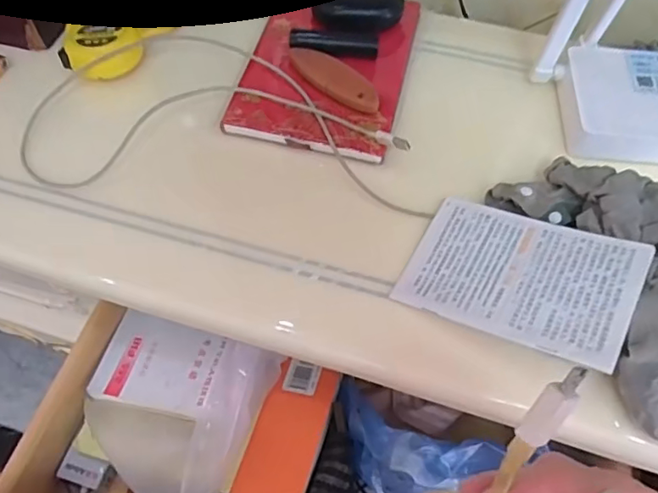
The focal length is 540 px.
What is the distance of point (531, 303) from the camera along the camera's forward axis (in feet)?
1.221

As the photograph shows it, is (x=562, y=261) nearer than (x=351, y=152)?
Yes

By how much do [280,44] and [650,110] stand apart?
0.331m

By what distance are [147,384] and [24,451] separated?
0.105 m

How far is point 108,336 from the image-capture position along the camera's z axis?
497mm

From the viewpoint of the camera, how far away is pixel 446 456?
16.05 inches

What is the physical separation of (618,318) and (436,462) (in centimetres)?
16.4

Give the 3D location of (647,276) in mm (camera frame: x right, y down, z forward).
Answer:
(209, 20, 364)

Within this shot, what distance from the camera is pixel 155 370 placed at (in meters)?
0.481

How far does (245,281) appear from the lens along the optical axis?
40.9cm

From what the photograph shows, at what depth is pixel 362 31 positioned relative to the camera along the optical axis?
0.539m

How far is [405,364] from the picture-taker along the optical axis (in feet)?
1.256

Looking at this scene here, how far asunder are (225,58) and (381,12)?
16.0 cm

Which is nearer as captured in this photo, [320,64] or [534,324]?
[534,324]

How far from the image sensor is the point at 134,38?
512 millimetres

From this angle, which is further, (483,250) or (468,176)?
(468,176)

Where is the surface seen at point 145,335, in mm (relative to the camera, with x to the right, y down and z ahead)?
(-172, 84, 504)

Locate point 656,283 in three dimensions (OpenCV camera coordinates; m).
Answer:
(0.216, 0.024, 0.365)

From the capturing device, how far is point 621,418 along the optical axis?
0.368 metres

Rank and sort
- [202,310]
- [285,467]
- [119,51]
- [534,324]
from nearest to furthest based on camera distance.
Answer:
[534,324]
[202,310]
[285,467]
[119,51]

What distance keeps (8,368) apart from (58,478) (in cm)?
51.6

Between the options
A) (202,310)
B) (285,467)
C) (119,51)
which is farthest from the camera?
(119,51)

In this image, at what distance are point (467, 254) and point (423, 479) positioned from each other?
16.8 cm
